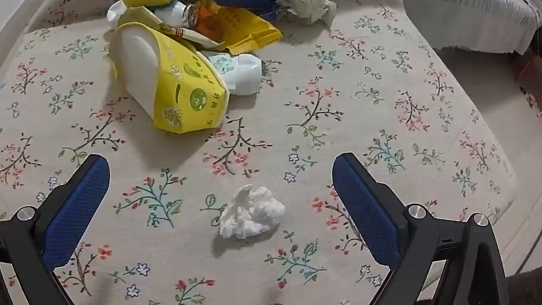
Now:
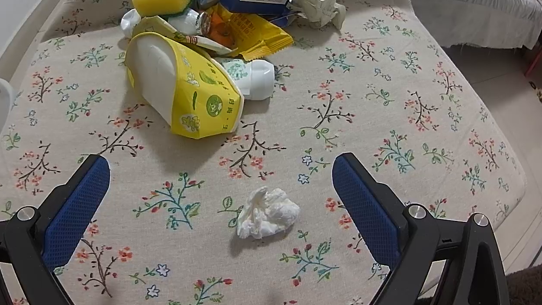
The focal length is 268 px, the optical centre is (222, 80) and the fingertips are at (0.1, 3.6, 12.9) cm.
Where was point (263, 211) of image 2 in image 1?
[247, 210]
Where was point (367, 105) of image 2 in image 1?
[356, 104]
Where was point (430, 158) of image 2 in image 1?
[420, 159]
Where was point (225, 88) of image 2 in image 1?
[210, 82]
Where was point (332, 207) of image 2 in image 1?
[319, 207]
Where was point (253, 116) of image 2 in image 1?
[238, 111]
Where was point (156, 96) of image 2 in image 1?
[139, 89]
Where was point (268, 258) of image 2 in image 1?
[252, 259]
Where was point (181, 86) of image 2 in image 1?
[165, 79]
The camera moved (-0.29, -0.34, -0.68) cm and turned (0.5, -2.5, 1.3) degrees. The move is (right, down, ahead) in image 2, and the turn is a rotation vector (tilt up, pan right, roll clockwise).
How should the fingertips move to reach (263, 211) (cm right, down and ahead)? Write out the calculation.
Match in image 1: (247, 210)
Lens distortion: too large to triangulate
Depth ≈ 16.4 cm
Right of the camera ≈ 2.8 cm
Down from the camera ≈ 8.9 cm
Offset = (right, down, depth) - fingertips = (2.8, 8.9, 16.4) - (0.1, 3.6, 12.9) = (2.7, 5.3, 3.5) cm
Would the fingertips close on that exact spot? no
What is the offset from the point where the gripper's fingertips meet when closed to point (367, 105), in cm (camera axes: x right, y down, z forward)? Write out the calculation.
Match in image 1: (356, 104)
Lens distortion: too large to triangulate
Depth ≈ 24.7 cm
Right of the camera ≈ 15.0 cm
Down from the camera ≈ 2.6 cm
Offset = (right, down, depth) - fingertips = (15.0, 2.6, 24.7) - (0.1, 3.6, 12.9) = (14.9, -1.0, 11.8) cm
Would the fingertips close on that exact spot? no
